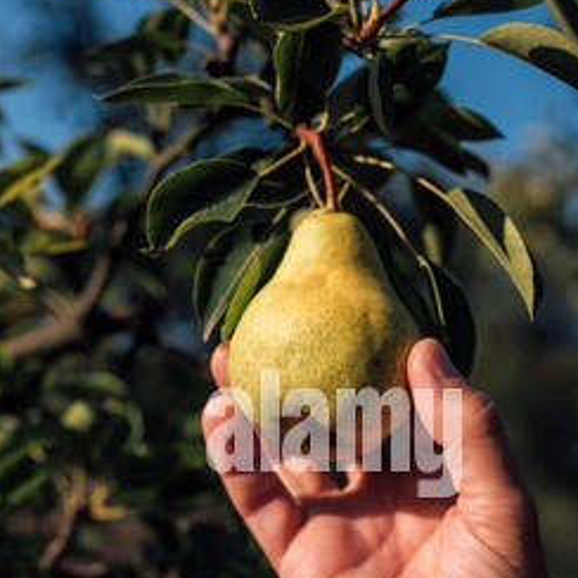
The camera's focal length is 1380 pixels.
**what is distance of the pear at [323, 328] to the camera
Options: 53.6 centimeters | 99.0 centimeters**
53.6 centimeters

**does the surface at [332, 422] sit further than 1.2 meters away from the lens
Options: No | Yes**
No

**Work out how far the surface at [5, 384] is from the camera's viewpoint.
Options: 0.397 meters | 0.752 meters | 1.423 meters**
0.752 meters

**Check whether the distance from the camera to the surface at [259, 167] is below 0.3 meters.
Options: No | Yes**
No

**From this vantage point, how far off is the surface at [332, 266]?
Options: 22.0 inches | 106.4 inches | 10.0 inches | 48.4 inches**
22.0 inches

